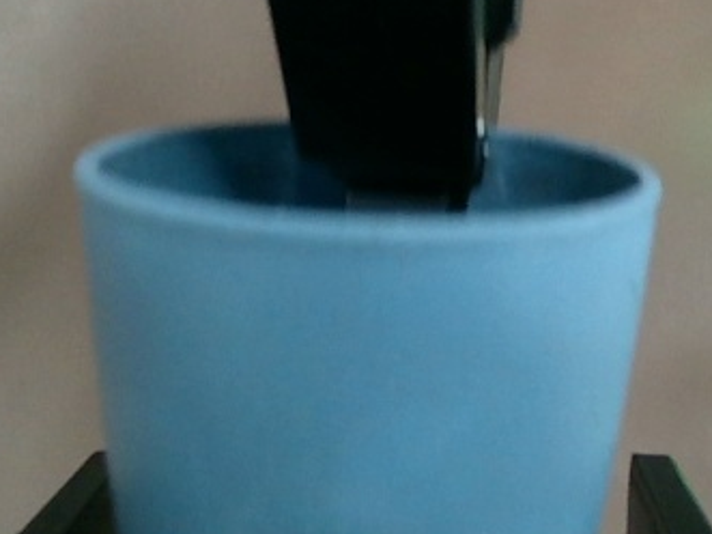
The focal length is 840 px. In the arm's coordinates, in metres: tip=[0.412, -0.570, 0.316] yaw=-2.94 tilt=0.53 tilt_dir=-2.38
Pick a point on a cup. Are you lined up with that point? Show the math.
Cup: at (364, 405)
Going straight down, the gripper lands at: (382, 503)
Error right in the picture ~ -0.026 m
Error up in the picture ~ 0.023 m
Picture right, in the arm's axes = (cos(yaw), sin(yaw)) = (cos(-2.94), sin(-2.94)) = (-0.980, -0.200)
Picture up, in the arm's axes = (-sin(yaw), cos(yaw)) = (0.200, -0.980)
Move = error right * picture right + error up * picture up = -0.026 * (-0.980, -0.200) + 0.023 * (0.200, -0.980) = (0.030, -0.017) m
New position = tip + move = (0.412, -0.570) + (0.030, -0.017) = (0.442, -0.587) m
Distance to move = sqrt(0.030**2 + (-0.017)**2) = 0.034 m
Lined up (within 0.02 m)? 0.034 >= 0.02, so no
